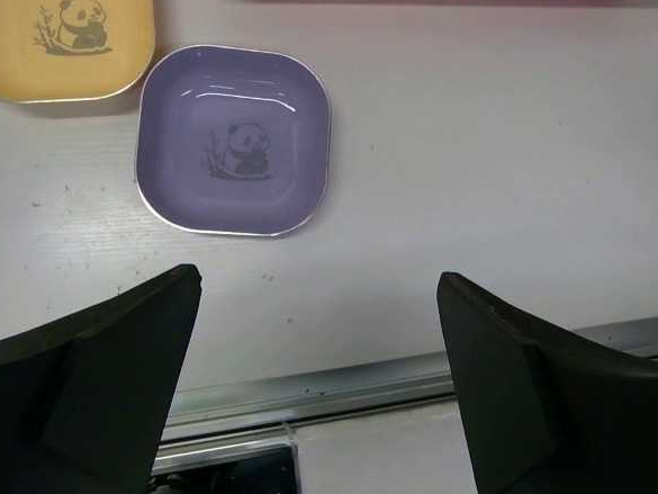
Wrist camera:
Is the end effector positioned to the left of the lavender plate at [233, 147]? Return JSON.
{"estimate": false}
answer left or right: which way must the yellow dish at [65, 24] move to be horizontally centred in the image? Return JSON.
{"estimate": "right"}
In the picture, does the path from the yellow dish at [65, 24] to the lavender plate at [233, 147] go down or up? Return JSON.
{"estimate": "down"}
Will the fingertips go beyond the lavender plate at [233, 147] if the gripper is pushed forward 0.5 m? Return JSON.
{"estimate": true}
